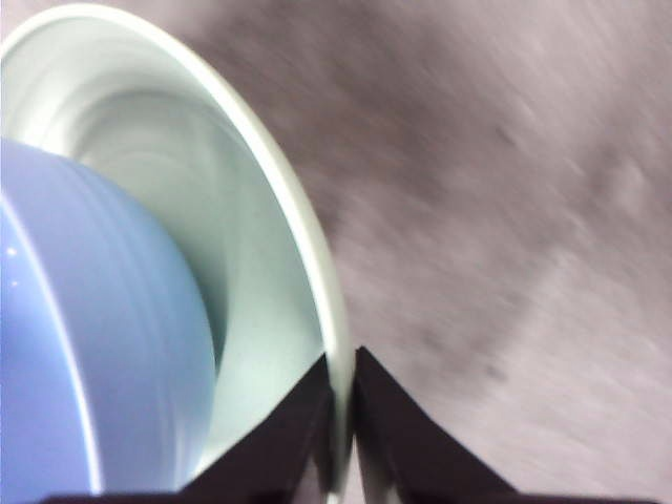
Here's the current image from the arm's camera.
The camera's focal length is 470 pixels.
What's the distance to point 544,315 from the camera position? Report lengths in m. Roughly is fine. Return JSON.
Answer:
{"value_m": 0.16}
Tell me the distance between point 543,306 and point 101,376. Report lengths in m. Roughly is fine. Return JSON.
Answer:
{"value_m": 0.13}
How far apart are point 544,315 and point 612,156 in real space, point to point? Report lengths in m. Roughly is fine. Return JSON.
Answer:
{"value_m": 0.05}
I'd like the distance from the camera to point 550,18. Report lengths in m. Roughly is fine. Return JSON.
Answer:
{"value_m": 0.15}
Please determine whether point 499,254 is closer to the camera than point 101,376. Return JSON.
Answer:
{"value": false}
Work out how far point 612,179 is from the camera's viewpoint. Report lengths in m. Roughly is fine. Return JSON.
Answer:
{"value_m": 0.14}
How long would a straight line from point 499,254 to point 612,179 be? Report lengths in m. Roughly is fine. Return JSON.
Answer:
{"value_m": 0.04}
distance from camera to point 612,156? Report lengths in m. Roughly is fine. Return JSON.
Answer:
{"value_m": 0.14}
